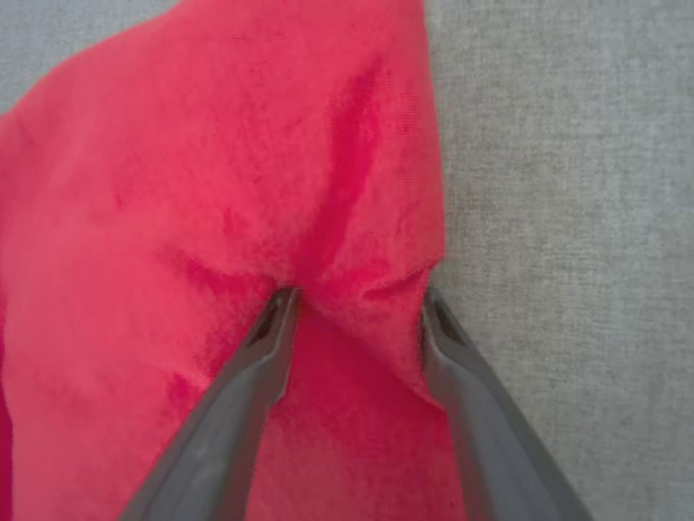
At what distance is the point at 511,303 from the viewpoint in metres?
0.089

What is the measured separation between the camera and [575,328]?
84mm

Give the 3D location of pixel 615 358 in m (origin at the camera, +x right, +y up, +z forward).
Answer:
(0.065, -0.024, 0.081)

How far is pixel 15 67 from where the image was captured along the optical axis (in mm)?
159

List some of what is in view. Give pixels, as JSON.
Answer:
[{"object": "garment", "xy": [194, 181]}]

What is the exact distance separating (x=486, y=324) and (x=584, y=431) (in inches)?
1.37

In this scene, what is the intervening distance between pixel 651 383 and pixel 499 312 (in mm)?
38

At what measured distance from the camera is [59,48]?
0.149m

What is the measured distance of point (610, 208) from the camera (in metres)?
0.082

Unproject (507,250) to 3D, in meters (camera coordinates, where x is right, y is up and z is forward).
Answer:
(0.041, 0.003, 0.089)

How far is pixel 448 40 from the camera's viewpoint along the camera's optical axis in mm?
96

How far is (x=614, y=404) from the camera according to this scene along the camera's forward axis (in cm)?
8.1

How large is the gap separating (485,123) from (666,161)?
4.4 cm

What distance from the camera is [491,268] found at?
9.0cm

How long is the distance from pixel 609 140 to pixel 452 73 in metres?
0.044
